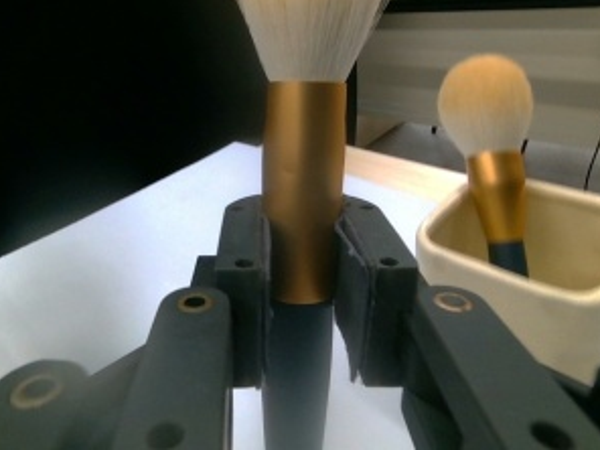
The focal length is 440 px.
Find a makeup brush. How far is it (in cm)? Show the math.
Pixel: (487, 94)
Edges: (485, 55), (485, 234)
Size in pixels = 234 - 55 = 179 px
Actual size ≈ 9.0 cm
Distance from the camera = focal length × actual size / size in pixels = 440 × 9.0 / 179 = 22.1 cm
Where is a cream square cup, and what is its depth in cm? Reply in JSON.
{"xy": [560, 307], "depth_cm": 16.6}
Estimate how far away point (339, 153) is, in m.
0.077
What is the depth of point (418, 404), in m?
0.069
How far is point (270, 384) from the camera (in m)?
0.089
